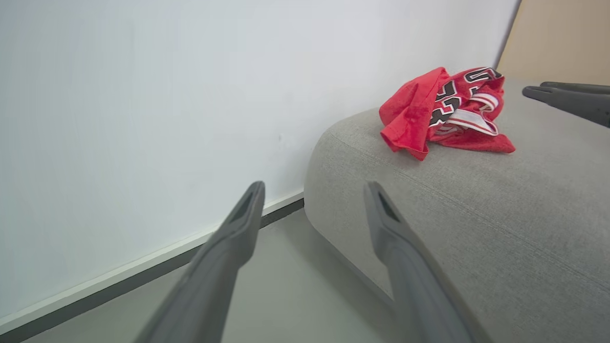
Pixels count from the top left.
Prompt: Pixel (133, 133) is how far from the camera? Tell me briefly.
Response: Depth: 40.7 centimeters.

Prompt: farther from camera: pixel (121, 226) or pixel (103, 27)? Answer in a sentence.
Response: My answer is pixel (121, 226).

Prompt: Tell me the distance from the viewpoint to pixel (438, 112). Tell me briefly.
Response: 35.9 centimeters from the camera.

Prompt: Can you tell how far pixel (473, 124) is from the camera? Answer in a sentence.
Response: It's about 34.9 centimeters away.

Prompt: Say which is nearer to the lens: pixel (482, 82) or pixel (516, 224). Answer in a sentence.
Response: That's pixel (516, 224).

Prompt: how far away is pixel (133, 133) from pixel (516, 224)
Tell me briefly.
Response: Looks like 56.4 centimeters.

